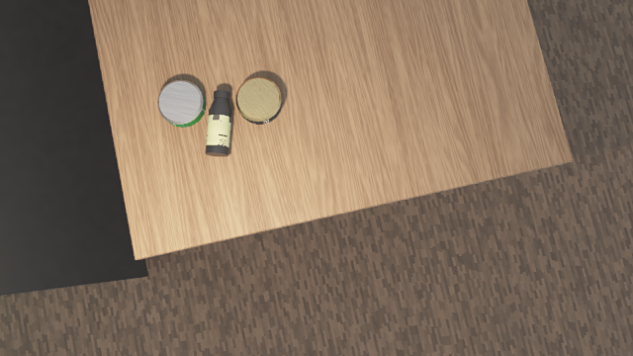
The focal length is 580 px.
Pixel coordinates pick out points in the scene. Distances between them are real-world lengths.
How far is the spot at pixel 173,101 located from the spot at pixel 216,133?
~0.103 m
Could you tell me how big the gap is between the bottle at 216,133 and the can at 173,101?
~0.011 m
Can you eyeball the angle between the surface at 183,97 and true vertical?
~90 degrees
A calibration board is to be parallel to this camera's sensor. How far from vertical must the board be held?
~82 degrees
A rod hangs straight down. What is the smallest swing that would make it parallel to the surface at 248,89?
~89 degrees
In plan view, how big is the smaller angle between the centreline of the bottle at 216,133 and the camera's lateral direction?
~87 degrees
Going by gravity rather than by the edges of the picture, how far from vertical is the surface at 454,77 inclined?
~90 degrees
